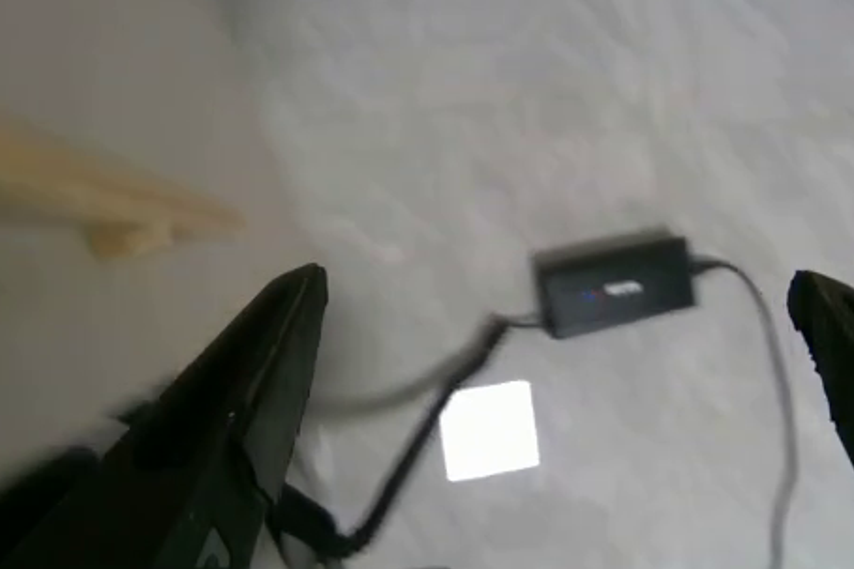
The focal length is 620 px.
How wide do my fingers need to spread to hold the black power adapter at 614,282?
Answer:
11.5 cm.
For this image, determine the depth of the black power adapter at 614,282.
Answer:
81.1 cm.
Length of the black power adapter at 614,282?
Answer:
21.4 cm.
